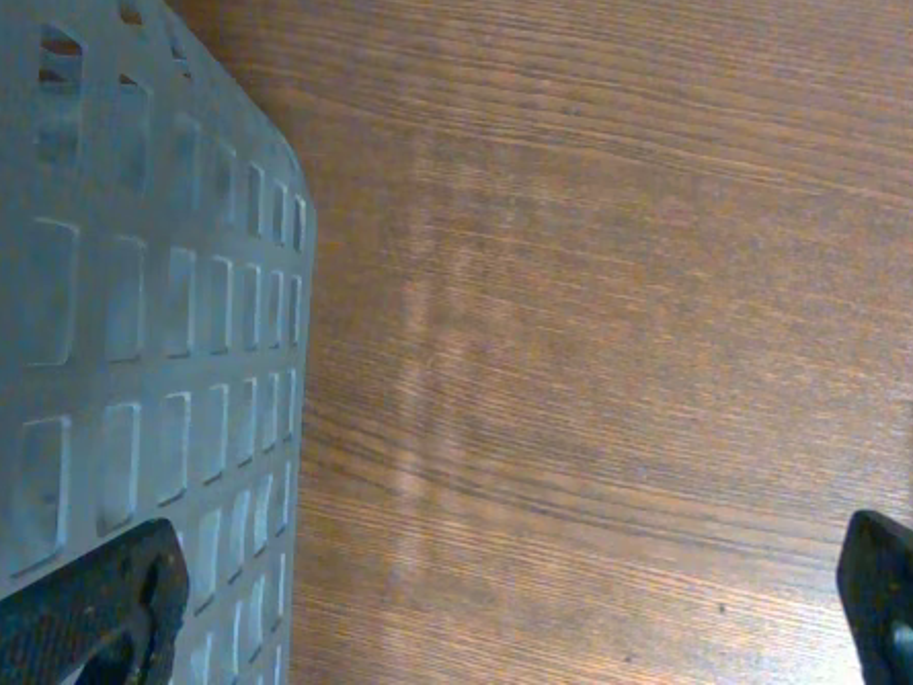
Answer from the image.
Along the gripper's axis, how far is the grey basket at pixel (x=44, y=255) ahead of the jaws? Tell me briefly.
About 4.4 cm.
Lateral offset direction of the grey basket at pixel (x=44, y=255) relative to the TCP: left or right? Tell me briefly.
Left, as far as I can tell.
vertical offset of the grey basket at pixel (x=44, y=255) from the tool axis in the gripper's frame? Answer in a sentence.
It's 2.9 cm up in the gripper's frame.
